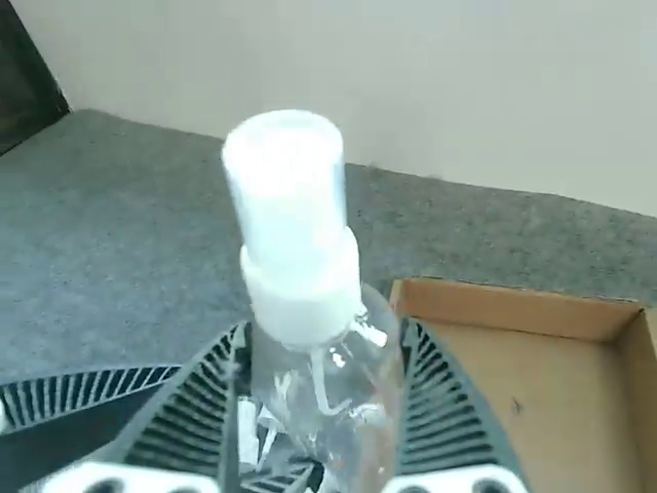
Camera-to-bottle at (x=326, y=406) range?

The camera is 11.9 cm from the bottle at (x=326, y=406).

What's the distance to the spot at pixel (x=242, y=387) from the camera position?

It's about 10.8 cm away.

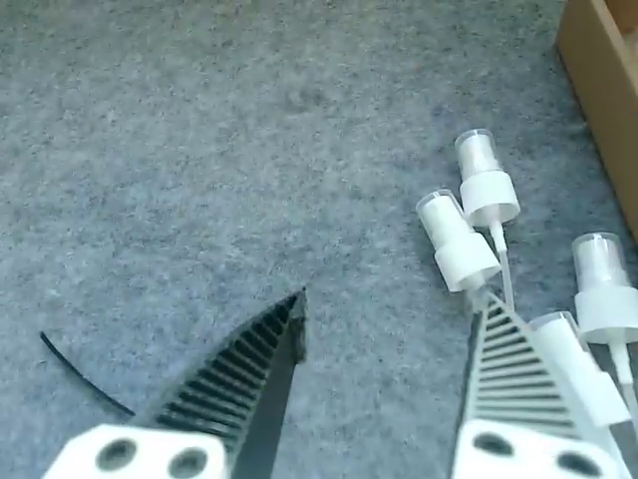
Camera-to-loose spray tops at (x=485, y=185) range?

The camera is 19.5 cm from the loose spray tops at (x=485, y=185).

What's the distance to the carpet at (x=198, y=150) from the camera position?

It's about 24.9 cm away.

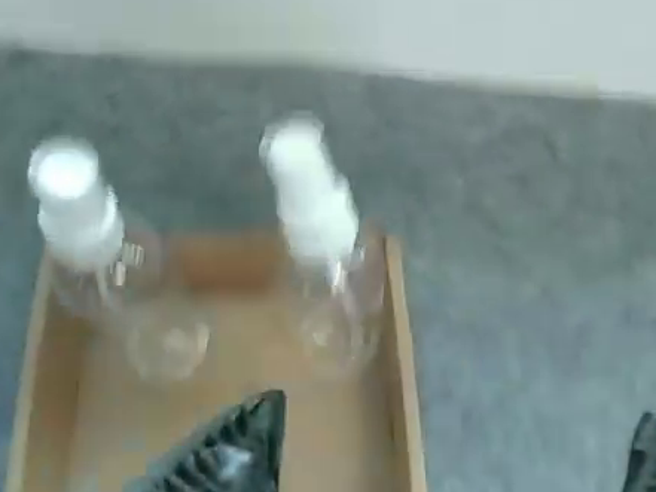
Camera-to-cardboard box at (x=406, y=421) range?

The camera is 25.5 cm from the cardboard box at (x=406, y=421).

What's the distance to the spot at pixel (x=149, y=100) from the camera position?

It's about 39.5 cm away.

